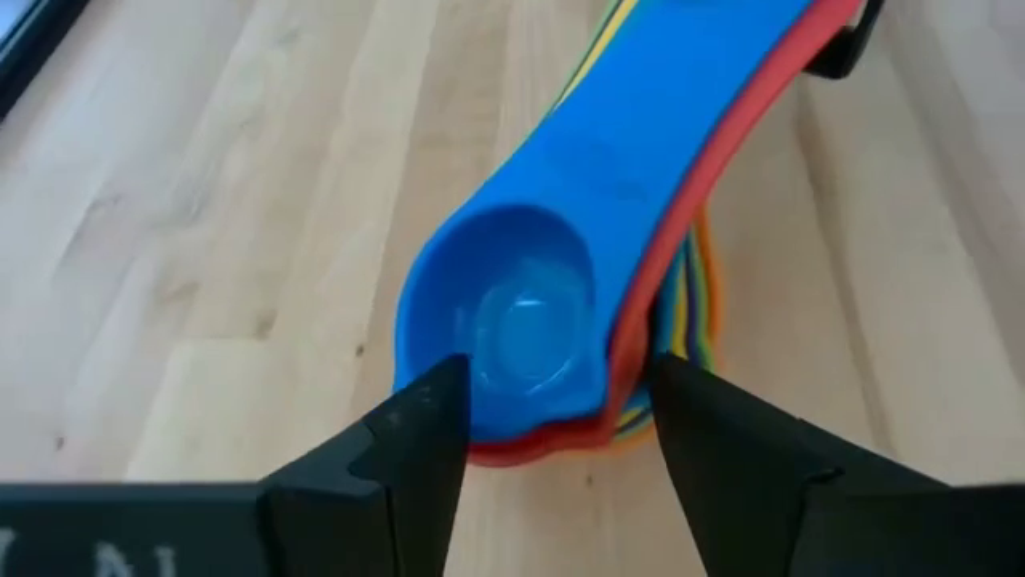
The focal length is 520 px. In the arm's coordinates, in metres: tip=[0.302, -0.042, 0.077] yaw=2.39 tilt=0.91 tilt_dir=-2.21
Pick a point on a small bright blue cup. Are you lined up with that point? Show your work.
Small bright blue cup: pixel (510, 337)
Spot straight below the gripper: (580, 472)
Offset right in the picture ≈ -0.012 m
Offset up in the picture ≈ 0.011 m
Picture right, in the arm's axes = (cos(yaw), sin(yaw)) = (cos(2.39), sin(2.39)) = (-0.731, 0.683)
Picture up, in the arm's axes = (-sin(yaw), cos(yaw)) = (-0.683, -0.731)
Move = offset right × picture right + offset up × picture up = -0.012 × (-0.731, 0.683) + 0.011 × (-0.683, -0.731) = (0.001, -0.016) m
Goal = tip + move = (0.302, -0.042) + (0.001, -0.016) = (0.303, -0.058) m
Length of the move = √(0.001² + (-0.016)²) = 0.016 m
Lined up (within 0.02 m)? 0.016 < 0.02, so yes
